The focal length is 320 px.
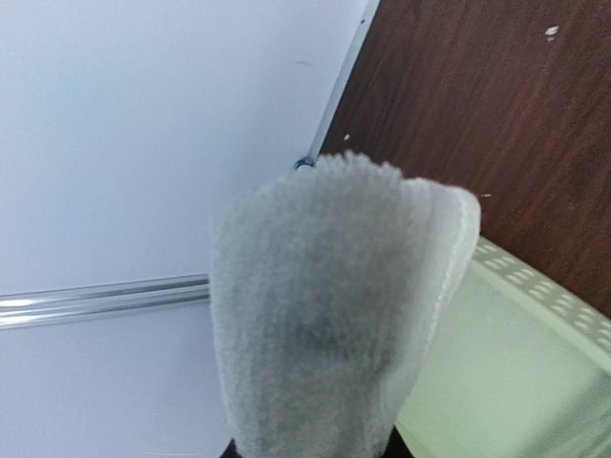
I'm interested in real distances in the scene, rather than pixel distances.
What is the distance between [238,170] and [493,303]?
0.966ft

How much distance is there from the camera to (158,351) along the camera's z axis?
1.127 feet

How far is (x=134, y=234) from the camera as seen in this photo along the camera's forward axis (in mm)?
337

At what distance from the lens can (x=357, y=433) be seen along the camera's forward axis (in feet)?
0.19

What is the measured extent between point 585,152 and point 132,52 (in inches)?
13.69

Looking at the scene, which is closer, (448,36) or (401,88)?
(448,36)

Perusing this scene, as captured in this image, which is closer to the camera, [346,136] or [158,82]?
[158,82]

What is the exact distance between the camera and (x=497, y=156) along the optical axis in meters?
0.19

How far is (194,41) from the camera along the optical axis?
0.24 m

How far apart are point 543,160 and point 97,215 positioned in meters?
0.40

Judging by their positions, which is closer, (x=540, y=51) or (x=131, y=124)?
(x=540, y=51)

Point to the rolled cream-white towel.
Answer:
(334, 305)

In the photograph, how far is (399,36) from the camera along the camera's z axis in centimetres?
24.3

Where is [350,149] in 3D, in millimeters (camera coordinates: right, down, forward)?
(37, -88, 308)

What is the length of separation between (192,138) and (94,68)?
0.409ft

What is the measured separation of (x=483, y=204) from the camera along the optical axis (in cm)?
20.3

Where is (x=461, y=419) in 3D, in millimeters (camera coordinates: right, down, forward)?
(120, 146, 213)

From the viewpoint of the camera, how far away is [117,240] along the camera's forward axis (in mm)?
329
